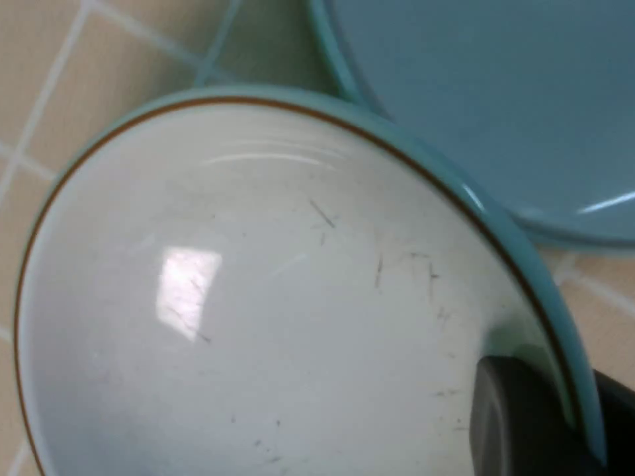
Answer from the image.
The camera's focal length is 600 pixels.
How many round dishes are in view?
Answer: There are two round dishes in view.
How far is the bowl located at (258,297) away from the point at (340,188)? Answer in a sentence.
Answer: Measured point to point, the bowl located at (258,297) and the point at (340,188) are 3.2 centimetres apart.
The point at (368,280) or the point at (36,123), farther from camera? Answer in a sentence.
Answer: Given the point at (368,280) and the point at (36,123), the farther one from the lens is the point at (36,123).
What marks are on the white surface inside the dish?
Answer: It has small dark scratches and scuff marks.
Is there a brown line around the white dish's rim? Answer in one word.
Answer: Yes
